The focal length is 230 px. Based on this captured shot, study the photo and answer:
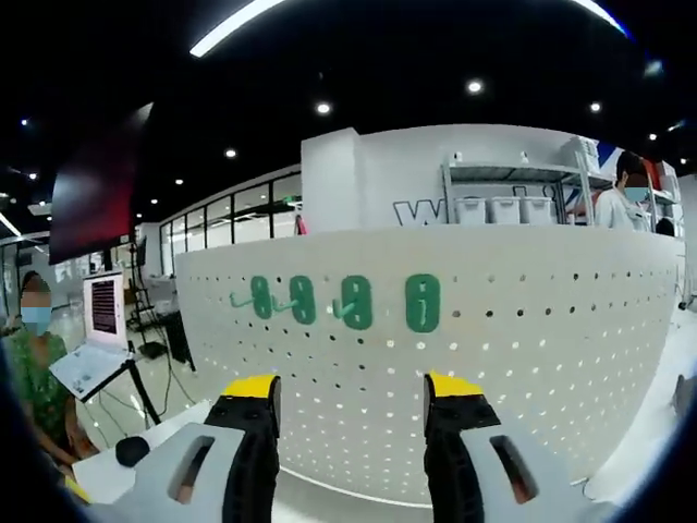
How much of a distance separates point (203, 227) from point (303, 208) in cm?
339.7

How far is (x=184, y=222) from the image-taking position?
454.5 cm

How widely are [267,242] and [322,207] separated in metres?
2.459

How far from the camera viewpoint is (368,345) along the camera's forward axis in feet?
0.599

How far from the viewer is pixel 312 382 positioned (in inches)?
8.31

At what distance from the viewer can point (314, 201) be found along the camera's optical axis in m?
2.590

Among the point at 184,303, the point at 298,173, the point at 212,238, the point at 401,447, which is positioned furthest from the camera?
the point at 212,238

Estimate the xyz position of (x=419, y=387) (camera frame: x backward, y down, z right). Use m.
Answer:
(-0.170, 0.099, 0.057)

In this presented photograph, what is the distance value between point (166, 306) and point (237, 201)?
2.584m

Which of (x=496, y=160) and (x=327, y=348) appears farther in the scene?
(x=496, y=160)

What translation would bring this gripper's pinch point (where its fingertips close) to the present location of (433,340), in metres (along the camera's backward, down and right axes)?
(-0.034, -0.002, 0.051)

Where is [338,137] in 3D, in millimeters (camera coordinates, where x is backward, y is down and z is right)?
(-2414, -1570, -166)

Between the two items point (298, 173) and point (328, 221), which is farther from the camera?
point (298, 173)

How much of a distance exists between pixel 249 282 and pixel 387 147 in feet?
9.071

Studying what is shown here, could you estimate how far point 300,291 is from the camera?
0.201m

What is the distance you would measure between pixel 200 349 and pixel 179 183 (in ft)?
16.843

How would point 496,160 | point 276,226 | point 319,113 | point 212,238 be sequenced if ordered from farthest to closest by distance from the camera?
point 212,238 → point 276,226 → point 319,113 → point 496,160

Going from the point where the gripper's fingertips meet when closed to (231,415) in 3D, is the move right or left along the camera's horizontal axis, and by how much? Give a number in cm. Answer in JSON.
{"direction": "left", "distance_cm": 5.6}

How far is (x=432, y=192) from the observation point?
2354 mm

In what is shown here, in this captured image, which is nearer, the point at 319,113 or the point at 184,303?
the point at 184,303

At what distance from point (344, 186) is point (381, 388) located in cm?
248.0

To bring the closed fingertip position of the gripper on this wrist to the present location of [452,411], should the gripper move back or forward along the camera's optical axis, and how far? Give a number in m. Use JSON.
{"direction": "back", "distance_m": 0.057}

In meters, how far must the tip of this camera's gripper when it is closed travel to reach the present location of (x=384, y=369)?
0.061

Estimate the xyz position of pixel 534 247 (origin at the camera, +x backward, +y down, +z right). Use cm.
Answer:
(-12.7, -1.6, 13.0)

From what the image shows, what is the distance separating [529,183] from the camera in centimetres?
188.8

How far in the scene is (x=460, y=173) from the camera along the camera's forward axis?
1.842 m

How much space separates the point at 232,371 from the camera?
10.36 inches
